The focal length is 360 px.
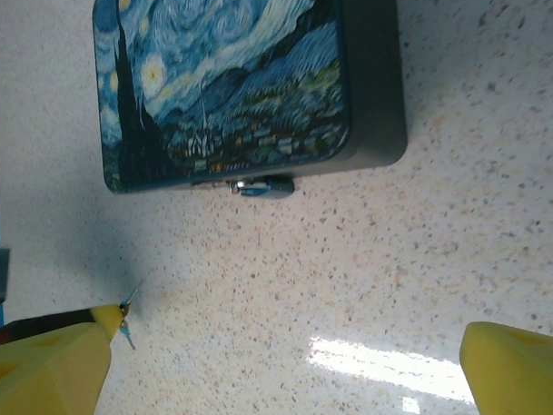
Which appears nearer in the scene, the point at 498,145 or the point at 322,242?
the point at 498,145

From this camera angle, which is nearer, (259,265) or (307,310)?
(307,310)

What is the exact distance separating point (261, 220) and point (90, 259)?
0.839ft

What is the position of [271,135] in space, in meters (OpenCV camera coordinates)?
(-0.002, -0.029, 0.147)

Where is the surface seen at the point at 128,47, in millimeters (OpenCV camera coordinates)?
(-86, -93, 206)

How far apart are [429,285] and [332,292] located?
0.190 feet

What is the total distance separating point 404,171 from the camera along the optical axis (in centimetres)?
18.8

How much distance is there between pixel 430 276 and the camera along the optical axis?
0.597ft

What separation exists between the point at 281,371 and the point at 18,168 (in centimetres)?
50.5

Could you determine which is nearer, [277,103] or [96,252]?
[277,103]

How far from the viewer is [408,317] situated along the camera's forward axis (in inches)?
7.47

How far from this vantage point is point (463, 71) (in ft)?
0.56

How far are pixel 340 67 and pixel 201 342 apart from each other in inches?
9.68

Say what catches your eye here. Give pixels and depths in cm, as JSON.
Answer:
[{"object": "padlock", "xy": [263, 187], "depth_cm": 21.1}, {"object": "painted tin", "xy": [232, 77], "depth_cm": 15.8}]

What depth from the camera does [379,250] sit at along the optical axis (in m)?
0.20

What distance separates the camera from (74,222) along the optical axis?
1.382 ft

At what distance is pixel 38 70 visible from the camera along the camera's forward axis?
0.47 m

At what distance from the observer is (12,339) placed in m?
0.23
